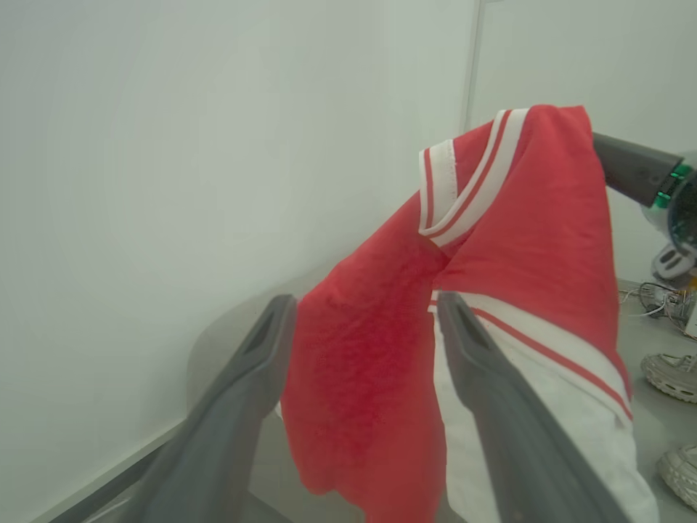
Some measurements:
Let me know the depth of the point at <348, 338>. In meters, please. Number only. Answer: 0.226
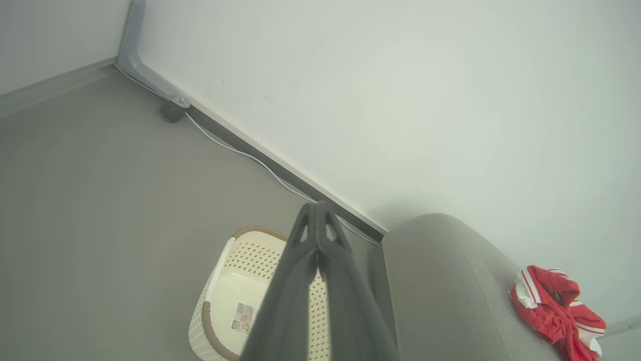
Let me know the depth of the basket @ <226, 291>. In meters, please. Number only. Answer: 0.518
